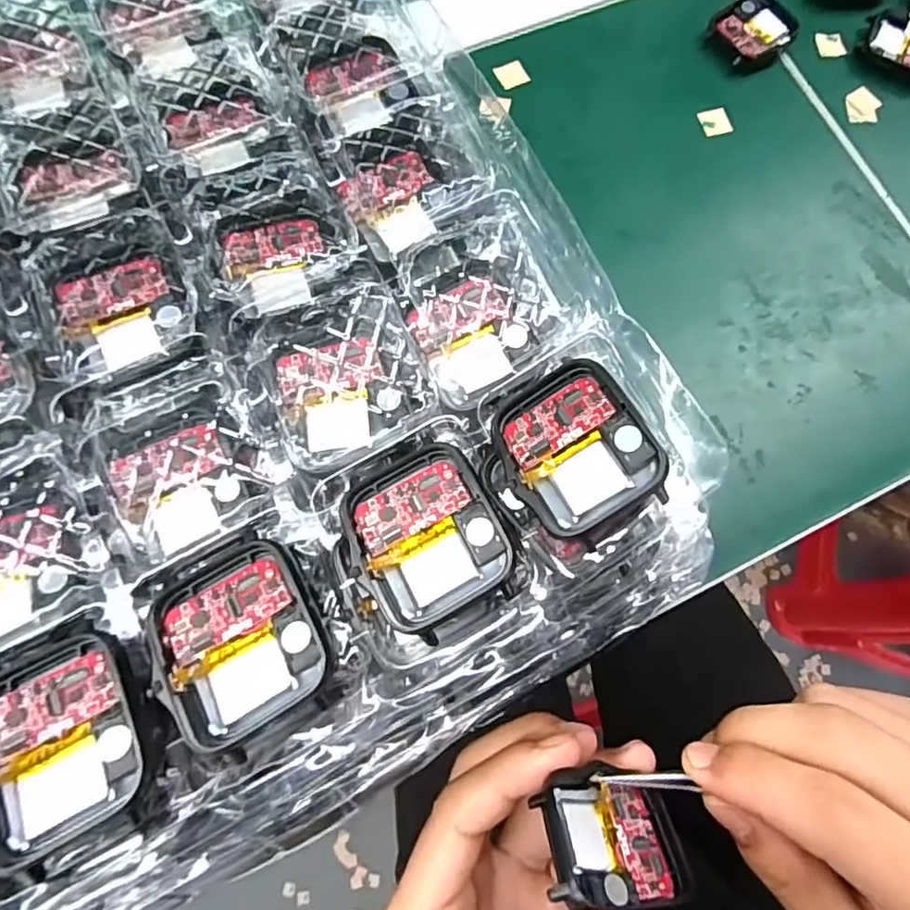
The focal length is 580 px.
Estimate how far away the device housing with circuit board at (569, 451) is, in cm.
15.7
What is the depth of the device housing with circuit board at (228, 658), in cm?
14.6
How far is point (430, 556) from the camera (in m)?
0.151
